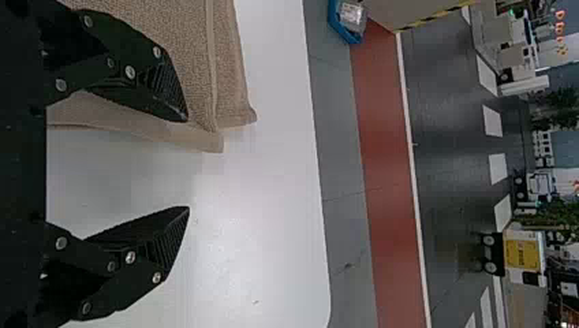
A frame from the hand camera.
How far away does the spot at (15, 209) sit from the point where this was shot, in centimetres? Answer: 9.7 centimetres
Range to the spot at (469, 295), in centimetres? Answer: 364.1 centimetres
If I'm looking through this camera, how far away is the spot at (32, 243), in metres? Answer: 0.098 metres
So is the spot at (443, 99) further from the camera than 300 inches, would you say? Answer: No
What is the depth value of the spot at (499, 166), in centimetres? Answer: 612.5 centimetres
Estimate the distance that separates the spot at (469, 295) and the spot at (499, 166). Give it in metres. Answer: 3.619 metres
